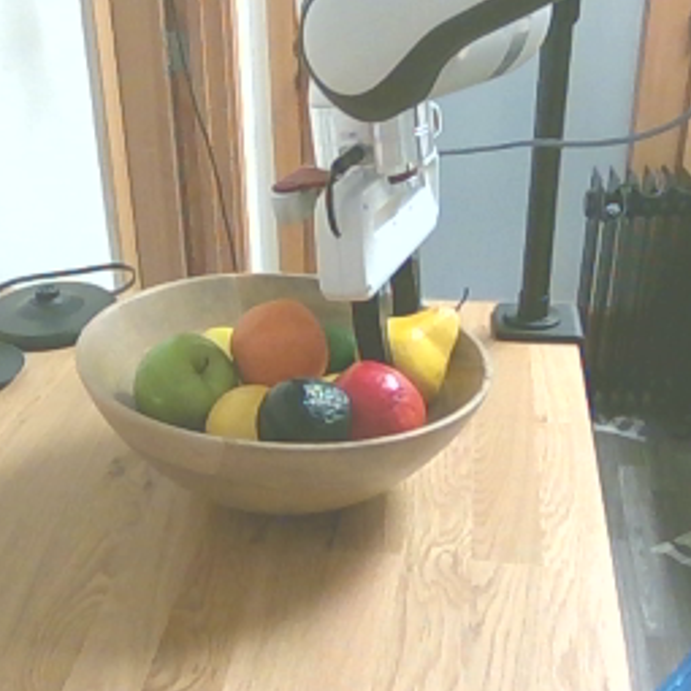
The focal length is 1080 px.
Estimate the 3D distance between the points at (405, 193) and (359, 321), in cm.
10.8
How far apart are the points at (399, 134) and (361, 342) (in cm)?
15.1
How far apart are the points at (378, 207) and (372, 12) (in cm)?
17.9
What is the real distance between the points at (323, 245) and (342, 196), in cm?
3.5
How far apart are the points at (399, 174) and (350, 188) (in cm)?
6.5
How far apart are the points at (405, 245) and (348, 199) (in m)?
0.104
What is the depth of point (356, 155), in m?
0.739
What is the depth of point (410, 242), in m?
0.814
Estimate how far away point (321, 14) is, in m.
0.615
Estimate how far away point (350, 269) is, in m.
0.723
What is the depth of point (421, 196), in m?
0.838
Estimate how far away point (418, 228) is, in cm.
83.2
